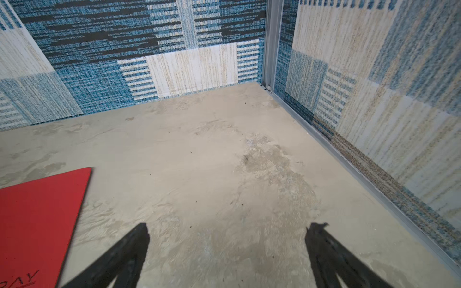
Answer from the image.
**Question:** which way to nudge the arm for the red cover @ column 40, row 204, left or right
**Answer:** left

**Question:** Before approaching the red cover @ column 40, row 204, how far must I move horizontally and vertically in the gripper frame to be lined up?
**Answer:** left 28.6 cm / down 10.4 cm

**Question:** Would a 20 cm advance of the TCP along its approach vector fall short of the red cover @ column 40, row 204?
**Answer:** nope

